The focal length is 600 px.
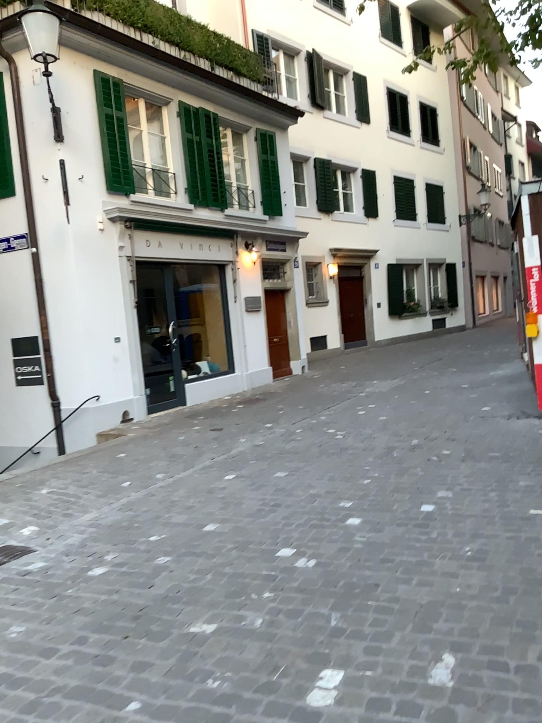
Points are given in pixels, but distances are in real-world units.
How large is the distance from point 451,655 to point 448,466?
265 cm

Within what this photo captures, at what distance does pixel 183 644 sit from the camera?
8.54 ft

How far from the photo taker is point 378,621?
2609 mm

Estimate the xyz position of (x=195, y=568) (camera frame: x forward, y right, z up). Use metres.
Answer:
(3.48, -0.43, -1.24)

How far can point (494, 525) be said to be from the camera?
3559mm

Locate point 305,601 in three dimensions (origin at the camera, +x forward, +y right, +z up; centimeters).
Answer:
(288, 17, -118)

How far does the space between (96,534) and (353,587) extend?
85.8 inches

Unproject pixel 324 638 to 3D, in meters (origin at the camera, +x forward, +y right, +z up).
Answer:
(2.52, 0.23, -1.19)

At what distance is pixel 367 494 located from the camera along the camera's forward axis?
4.42 metres

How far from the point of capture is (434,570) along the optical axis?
3.06m

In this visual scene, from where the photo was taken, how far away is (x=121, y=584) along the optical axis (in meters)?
3.35

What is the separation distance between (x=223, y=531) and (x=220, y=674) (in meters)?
1.75

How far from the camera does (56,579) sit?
11.7 feet

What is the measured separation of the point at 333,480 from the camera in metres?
4.89

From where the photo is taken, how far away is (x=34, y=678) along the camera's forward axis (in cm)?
248
